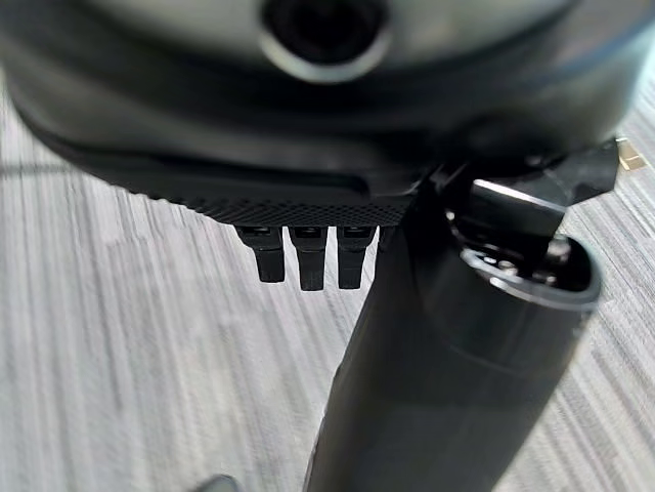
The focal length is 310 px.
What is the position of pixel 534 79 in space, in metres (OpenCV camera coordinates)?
(0.029, -0.027, 0.047)

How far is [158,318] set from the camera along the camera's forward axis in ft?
1.838

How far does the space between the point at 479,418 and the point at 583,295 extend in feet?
0.110

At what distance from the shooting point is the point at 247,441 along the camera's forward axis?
0.516 meters

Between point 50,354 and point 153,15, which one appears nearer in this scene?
point 153,15

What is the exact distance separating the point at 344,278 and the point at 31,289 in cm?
67.0

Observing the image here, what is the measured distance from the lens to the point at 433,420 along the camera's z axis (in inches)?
2.85

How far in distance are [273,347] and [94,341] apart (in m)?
0.301

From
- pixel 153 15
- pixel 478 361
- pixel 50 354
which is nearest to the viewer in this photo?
pixel 153 15

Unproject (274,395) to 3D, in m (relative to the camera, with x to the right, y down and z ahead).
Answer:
(-0.119, 0.242, 0.550)

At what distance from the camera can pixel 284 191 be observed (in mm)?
65

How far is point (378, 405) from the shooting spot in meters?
0.080

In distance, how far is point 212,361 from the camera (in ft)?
1.796

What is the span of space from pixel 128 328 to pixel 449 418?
24.75 inches

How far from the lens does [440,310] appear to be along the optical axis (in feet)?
0.201

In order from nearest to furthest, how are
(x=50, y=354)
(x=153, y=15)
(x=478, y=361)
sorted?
(x=153, y=15) < (x=478, y=361) < (x=50, y=354)

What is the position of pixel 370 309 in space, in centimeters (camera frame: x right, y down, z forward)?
(0.7, 1.3, 8.0)

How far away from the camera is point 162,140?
54 mm

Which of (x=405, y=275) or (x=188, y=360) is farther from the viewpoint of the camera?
(x=188, y=360)

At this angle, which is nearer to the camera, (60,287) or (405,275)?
(405,275)

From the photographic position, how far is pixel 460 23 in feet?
0.139

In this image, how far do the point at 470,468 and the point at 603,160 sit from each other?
0.076 m

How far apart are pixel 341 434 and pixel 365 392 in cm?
2.1
